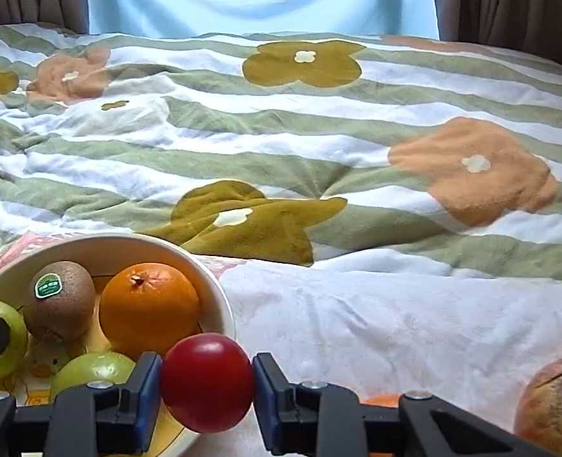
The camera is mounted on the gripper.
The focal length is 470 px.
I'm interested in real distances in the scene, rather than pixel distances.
### How far from the spot at (67, 191) is the spot at (474, 290)?
I'd say 677 mm.

### What distance is there between the spot at (283, 361) and the spot at (337, 14)?
Around 1357 mm.

### Work out how far the spot at (337, 14) is from the camera's viewpoint.
Maybe 1396 mm.

### Is the spot at (283, 361) out past 420 mm from the camera? Return a boolean.
false

### Find out if the spot at (154, 52) is farther than 3000 mm from the camera
Return a boolean.
false

### The spot at (474, 290) further away than the spot at (49, 201)? Return a boolean.
false

### Estimate the camera's range to the spot at (234, 144).
823 mm or so.

